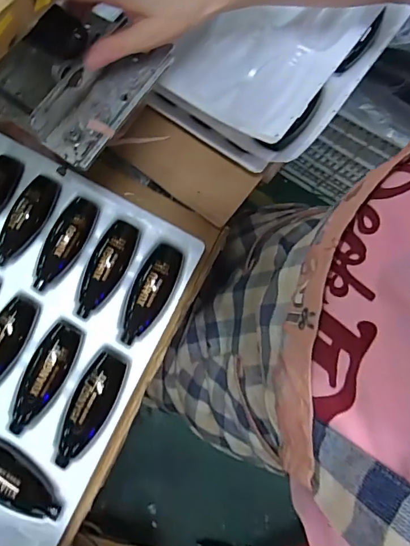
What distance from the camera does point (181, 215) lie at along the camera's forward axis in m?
0.46

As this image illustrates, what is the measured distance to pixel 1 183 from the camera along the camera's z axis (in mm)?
407

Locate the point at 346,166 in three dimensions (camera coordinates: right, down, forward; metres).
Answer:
(0.381, -0.314, 1.202)

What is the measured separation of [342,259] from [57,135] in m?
0.22

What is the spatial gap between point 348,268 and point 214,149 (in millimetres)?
227

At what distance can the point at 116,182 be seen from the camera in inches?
17.66

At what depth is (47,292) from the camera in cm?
40.9

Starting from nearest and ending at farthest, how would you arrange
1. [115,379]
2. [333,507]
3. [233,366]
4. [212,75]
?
[333,507], [212,75], [115,379], [233,366]

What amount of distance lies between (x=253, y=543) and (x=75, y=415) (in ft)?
3.43

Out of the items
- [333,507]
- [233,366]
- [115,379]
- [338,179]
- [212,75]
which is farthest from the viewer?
[338,179]

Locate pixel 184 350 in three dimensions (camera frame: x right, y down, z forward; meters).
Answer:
(-0.035, 0.096, 0.606)

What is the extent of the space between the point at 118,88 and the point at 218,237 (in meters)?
0.21

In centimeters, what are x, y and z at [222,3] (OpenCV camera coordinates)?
(1.6, -20.7, 28.2)

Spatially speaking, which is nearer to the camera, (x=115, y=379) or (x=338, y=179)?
(x=115, y=379)

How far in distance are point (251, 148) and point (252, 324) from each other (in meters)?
0.19

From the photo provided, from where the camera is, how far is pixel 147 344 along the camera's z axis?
1.417 ft

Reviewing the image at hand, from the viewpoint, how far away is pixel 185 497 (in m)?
1.27

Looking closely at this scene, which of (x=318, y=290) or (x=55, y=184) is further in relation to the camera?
(x=55, y=184)

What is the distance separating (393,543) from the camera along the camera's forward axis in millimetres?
202

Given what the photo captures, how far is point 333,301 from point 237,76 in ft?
0.79

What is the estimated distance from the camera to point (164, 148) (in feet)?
1.51

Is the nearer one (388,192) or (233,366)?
(388,192)

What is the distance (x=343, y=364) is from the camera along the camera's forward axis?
10.18 inches
